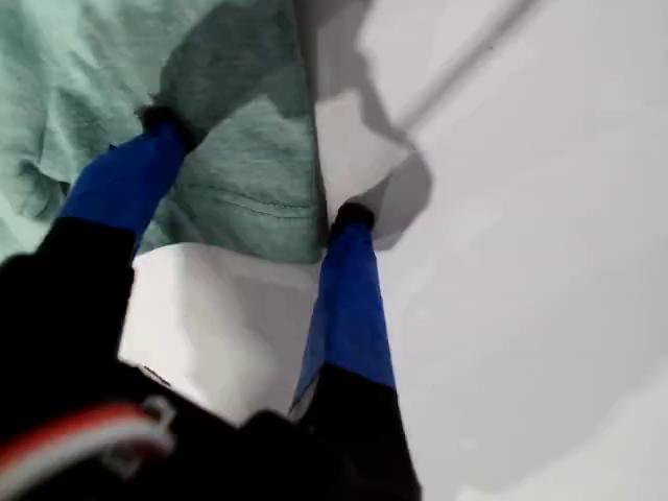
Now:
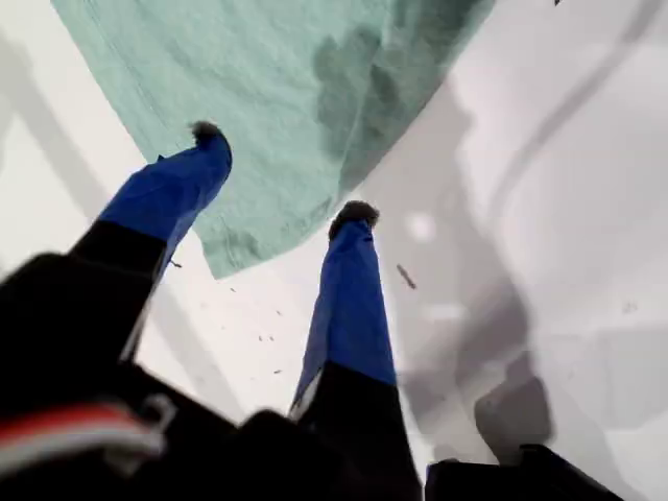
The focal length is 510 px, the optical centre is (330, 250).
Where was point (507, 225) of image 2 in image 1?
[177, 270]
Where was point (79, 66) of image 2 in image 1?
out of view
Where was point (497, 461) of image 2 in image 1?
hidden
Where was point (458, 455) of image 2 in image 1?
hidden
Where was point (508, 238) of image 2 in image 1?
[186, 280]
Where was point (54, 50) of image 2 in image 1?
out of view
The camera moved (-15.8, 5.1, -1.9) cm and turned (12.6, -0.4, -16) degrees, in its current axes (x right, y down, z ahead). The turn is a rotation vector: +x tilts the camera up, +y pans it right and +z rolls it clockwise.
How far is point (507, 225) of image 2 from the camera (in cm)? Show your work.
In image 1: (177, 270)
Lens distortion: small
Without the rotation = (177, 270) rotated by (-12.6, 0.4, 16) degrees = (162, 339)
Shift in x = 162 - 507 = -345 px
Pixels from centre = 162 - 330 = -168 px
Depth = (focal length * move right - pixels from centre * move ahead) / shift = (510 * (-15.8) - (-168) * (-1.9)) / (-345) = (-8058 - 319.2) / (-345) = -8377.2 / (-345) = 24.3 cm
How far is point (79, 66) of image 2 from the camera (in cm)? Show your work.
In image 1: out of view, so can't triangulate
Depth ~ 30.0 cm
